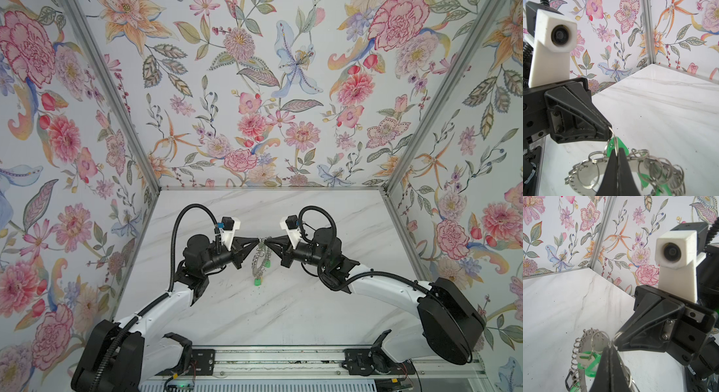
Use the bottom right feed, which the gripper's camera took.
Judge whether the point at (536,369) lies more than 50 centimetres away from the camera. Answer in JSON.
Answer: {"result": false}
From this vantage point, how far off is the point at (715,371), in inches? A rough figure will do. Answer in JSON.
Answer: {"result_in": 15}
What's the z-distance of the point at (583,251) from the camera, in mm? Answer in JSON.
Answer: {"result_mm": 730}
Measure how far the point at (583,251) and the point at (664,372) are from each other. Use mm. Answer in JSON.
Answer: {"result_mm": 741}
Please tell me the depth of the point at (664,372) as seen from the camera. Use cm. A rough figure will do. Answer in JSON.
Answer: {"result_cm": 40}
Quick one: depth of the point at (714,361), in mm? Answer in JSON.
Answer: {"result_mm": 384}
